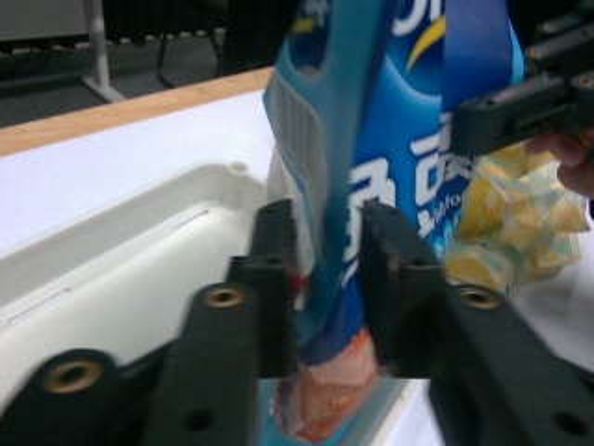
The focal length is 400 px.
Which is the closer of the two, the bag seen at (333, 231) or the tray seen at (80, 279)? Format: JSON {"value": "bag"}
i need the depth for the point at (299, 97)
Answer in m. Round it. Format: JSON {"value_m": 0.11}
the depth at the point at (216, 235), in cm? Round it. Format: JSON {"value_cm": 30}
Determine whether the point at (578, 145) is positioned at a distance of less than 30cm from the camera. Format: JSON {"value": true}
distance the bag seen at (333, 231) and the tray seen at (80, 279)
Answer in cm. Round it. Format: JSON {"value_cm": 20}
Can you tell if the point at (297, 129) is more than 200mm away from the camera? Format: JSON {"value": false}
